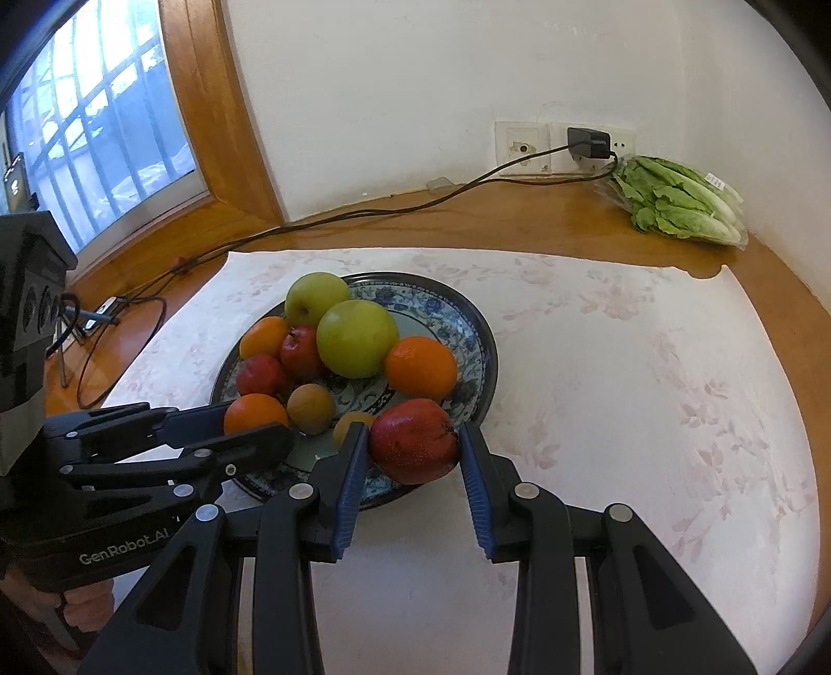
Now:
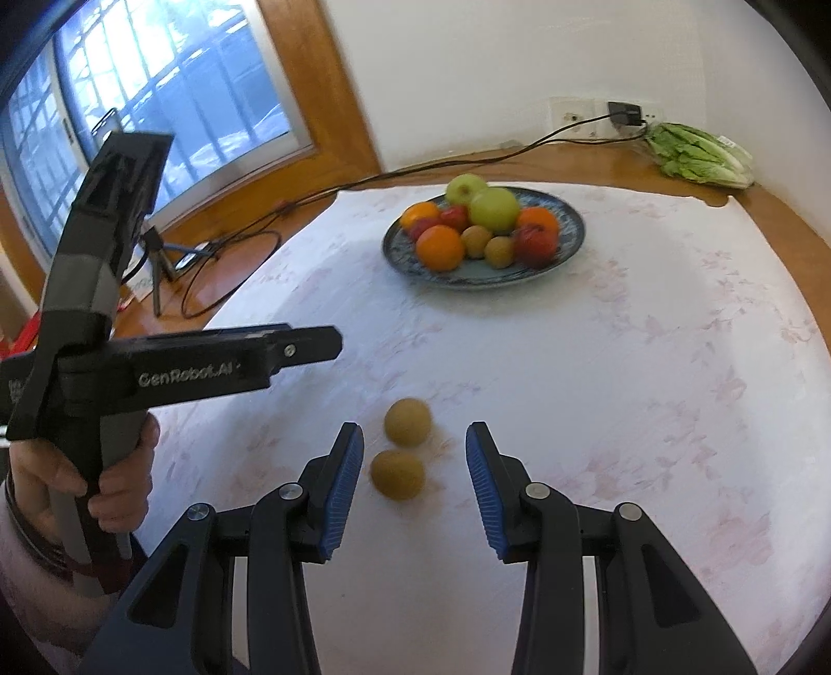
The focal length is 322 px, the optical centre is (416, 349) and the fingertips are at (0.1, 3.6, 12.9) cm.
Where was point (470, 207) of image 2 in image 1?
[319, 335]
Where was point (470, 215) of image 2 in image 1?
[319, 348]
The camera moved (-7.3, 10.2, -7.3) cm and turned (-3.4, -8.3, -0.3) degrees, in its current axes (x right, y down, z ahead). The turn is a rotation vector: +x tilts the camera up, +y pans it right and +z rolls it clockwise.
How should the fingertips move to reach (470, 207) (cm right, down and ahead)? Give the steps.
Match in image 1: (319, 335)
Lens distortion: too large to triangulate
Depth ≈ 24.4 cm
Right of the camera ≈ 4.4 cm
Down from the camera ≈ -11.7 cm
Offset = (right, down, depth) − fingertips = (4.4, -11.7, 24.4) − (0.1, 3.6, 12.9) = (4.3, -15.3, 11.5) cm
Is that point where the fingertips would close? no
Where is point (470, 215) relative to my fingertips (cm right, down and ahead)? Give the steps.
Match in image 1: (319, 348)
Lens distortion: too large to triangulate
Depth ≈ 24.6 cm
Right of the camera ≈ 4.4 cm
Down from the camera ≈ -11.0 cm
Offset = (right, down, depth) − fingertips = (4.4, -11.0, 24.6) − (0.1, 3.6, 12.9) = (4.3, -14.6, 11.7) cm
Is that point where the fingertips would close? no
